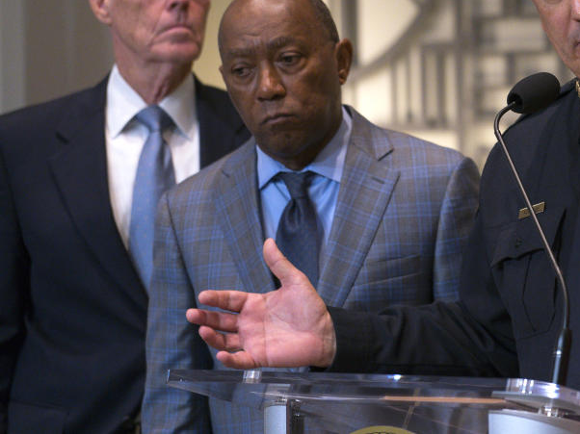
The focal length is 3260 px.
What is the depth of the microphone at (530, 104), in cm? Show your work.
Opposite edges: (539, 71), (553, 384)
True size across the line of sight ≈ 34.9 cm
Apparent size = √((553 − 539)² + (384 − 71)²) = 313 px
Distance from the camera = focal length × true size / apparent size = 3260 × 34.9 / 313 = 363.5 cm
